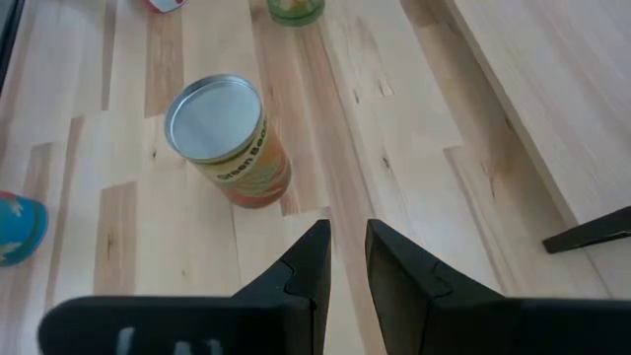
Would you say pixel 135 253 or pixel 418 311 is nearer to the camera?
pixel 418 311

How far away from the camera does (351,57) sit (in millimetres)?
345

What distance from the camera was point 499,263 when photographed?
246 mm

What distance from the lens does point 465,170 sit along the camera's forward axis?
0.280 meters

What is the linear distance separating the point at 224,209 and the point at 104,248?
11.6 cm

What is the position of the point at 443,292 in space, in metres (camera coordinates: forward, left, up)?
(0.061, -0.023, -0.021)

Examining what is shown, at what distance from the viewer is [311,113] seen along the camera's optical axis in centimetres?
32.2

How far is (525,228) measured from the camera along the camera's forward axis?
0.834 ft

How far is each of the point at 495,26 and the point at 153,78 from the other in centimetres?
35.9

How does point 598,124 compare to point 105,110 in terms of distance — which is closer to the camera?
point 598,124

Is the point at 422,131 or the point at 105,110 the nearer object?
the point at 422,131

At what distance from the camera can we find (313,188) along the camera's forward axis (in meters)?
0.290

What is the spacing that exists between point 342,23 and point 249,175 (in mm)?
234

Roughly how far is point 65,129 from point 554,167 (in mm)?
469

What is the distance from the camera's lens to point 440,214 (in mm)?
267

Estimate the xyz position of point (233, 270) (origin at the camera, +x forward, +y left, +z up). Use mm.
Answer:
(269, 73, -76)

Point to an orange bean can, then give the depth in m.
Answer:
[227,138], 0.204 m

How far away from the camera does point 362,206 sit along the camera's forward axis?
27.8cm
